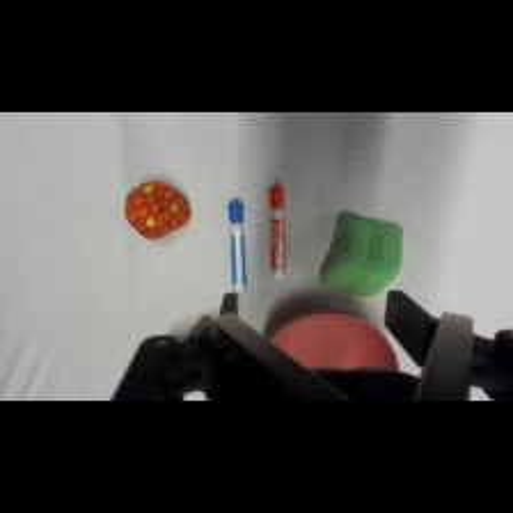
The block at <362, 253> is how far from the blue marker at <237, 243> in centimeters?

15.6 centimetres or so.

Give your best guess for how wide the ball at <156, 209> is. [centimeters]

Approximately 6.9 centimetres.

Which of these two is further from the camera: the block at <362, 253>, the bowl at <333, 344>?

The bowl, I'd say.

Please tell me the depth of the blue marker at <237, 243> as seen from the camera. [centimeters]

36.2 centimetres from the camera.

